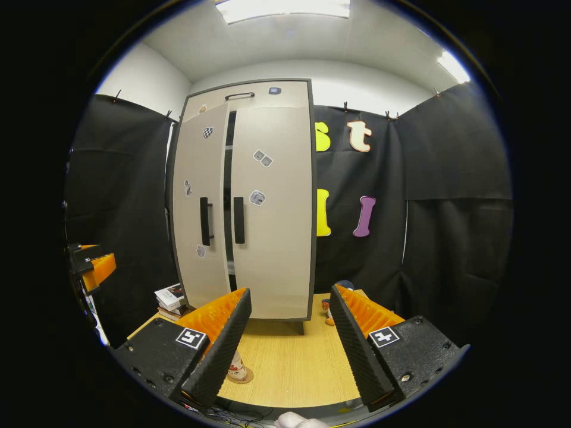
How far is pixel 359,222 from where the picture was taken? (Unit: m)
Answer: roughly 1.108 meters
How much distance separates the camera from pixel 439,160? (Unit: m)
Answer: roughly 0.855 meters
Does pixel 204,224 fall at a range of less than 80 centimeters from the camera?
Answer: yes
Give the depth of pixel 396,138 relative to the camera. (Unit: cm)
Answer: roughly 114.8 centimeters
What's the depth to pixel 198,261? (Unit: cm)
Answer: roughly 55.7 centimeters
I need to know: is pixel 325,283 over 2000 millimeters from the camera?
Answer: no
